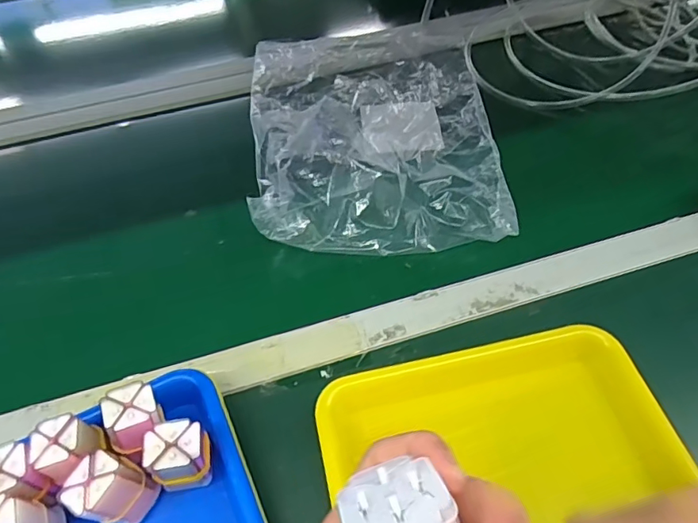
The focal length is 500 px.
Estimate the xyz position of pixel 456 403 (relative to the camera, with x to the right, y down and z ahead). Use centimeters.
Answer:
(8.8, 11.7, 40.8)

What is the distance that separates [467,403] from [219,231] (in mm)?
313

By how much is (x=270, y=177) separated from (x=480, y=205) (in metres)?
0.24

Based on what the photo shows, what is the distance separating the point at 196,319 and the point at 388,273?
0.20 metres

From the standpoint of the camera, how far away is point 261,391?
0.42 metres

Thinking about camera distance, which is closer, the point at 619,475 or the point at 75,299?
the point at 619,475

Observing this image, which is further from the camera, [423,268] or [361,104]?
[361,104]

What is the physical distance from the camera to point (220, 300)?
1.631 ft

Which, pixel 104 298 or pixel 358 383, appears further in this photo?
pixel 104 298

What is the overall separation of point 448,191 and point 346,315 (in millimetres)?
165

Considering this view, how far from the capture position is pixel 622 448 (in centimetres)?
37.6

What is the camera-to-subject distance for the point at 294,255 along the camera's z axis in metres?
0.53

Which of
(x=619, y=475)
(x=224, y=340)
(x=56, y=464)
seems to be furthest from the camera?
(x=224, y=340)

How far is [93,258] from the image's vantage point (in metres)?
0.52

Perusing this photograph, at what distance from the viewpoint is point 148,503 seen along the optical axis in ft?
1.14

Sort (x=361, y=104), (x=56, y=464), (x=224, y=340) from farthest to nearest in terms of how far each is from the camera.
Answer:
(x=361, y=104) → (x=224, y=340) → (x=56, y=464)

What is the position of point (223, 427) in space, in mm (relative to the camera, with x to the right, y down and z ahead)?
(-92, 122, 363)

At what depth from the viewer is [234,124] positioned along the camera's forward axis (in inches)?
26.55

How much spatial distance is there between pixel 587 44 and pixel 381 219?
1.914ft

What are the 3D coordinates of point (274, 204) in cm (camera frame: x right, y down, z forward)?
(-7.5, -5.7, 49.3)

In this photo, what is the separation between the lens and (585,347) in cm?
40.7

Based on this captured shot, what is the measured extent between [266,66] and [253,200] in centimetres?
33.9

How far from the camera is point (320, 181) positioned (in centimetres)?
51.0
